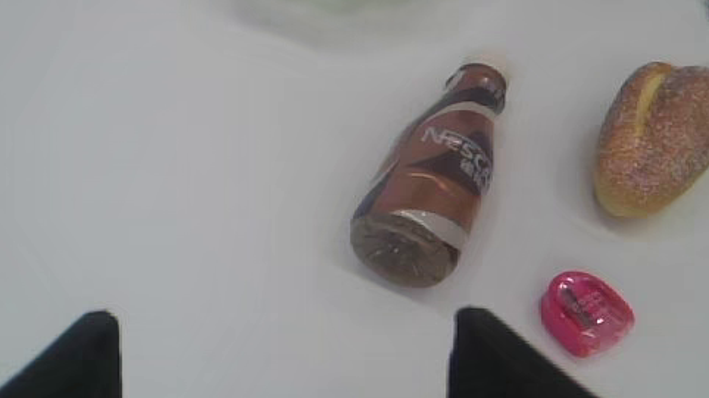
Which way does the bottle located at (412,223) slide in the picture if it's pulled toward the pink sharpener, left or right? right
If the pink sharpener tows the bottle located at (412,223) behind it, which way is the pair heading in the image, right or left? right
Suppose you tipped the photo onto its side so its top edge faced right. Which of the pink sharpener or the bottle located at (412,223) would sit nearer the right edge? the bottle
